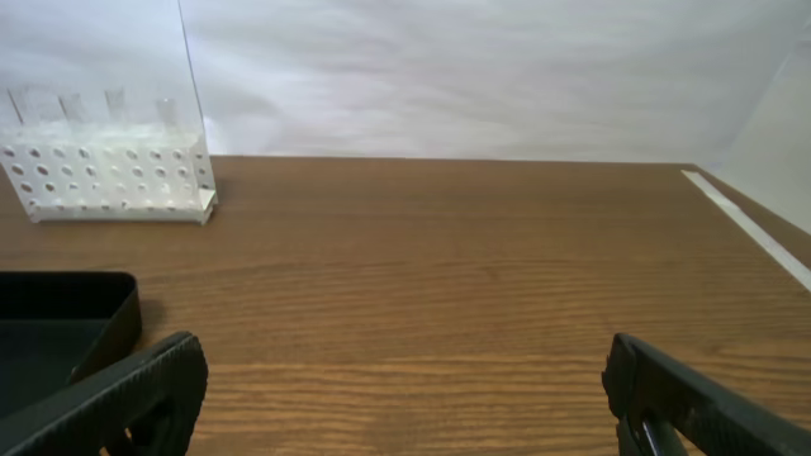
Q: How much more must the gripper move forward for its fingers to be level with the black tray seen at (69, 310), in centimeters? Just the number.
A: 14.2
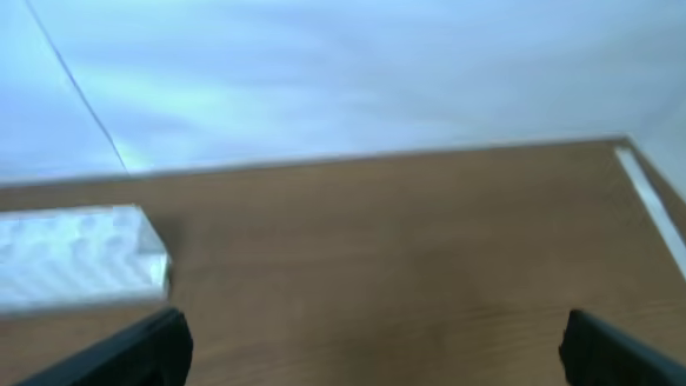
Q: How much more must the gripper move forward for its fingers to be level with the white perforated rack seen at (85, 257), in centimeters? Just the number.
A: 17.7
